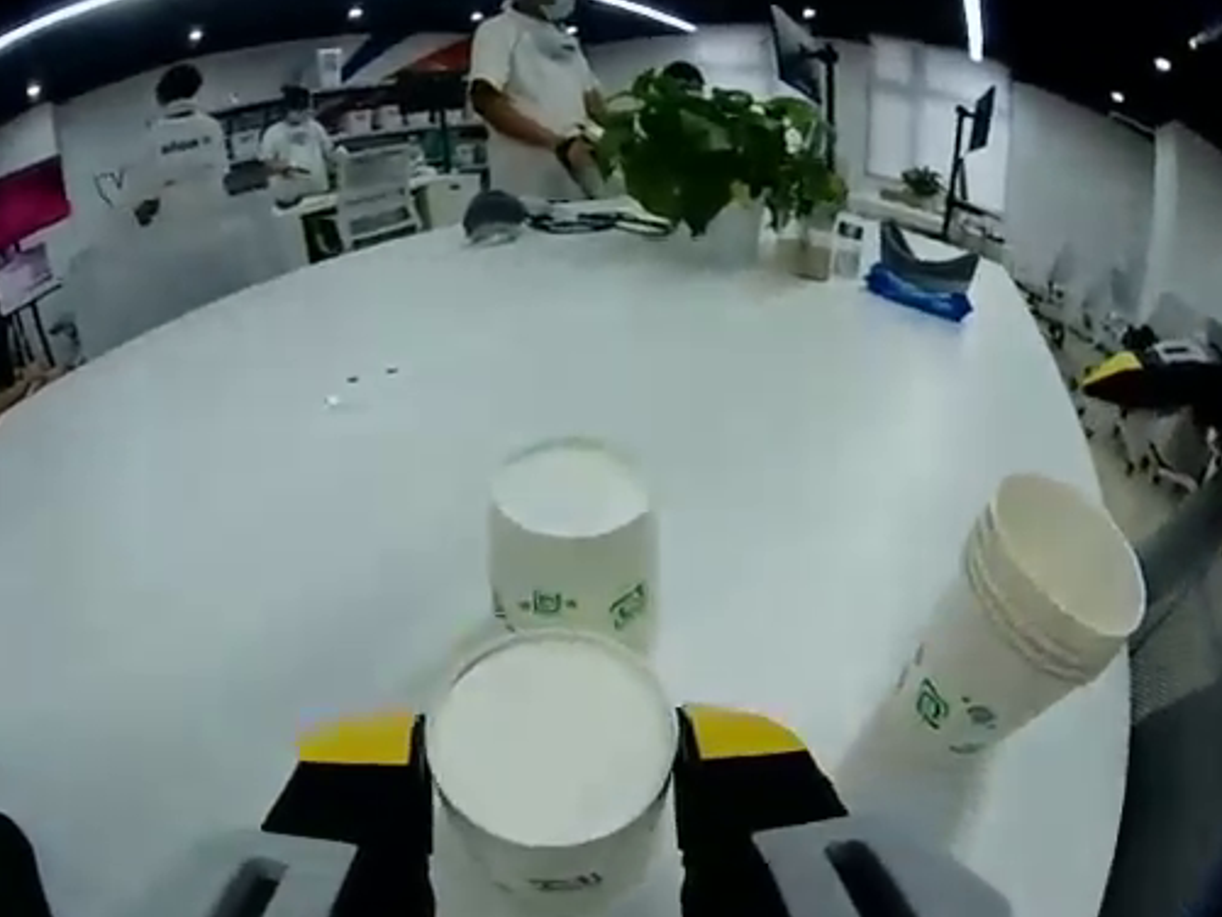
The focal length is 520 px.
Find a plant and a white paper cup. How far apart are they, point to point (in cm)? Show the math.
Plant: pixel (693, 149), depth ≈ 56.8 cm
White paper cup: pixel (574, 547), depth ≈ 14.8 cm
Offset in the image plane ≈ 48.5 cm
Depth offset = 56.8 - 14.8 = 42.0 cm
Total distance = sqrt(offset in the image plane^2 + depth offset^2) = sqrt(48.5^2 + 42.0^2) = 64.2 cm
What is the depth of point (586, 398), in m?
0.383
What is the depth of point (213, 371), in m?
0.488
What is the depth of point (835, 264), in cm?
68.8
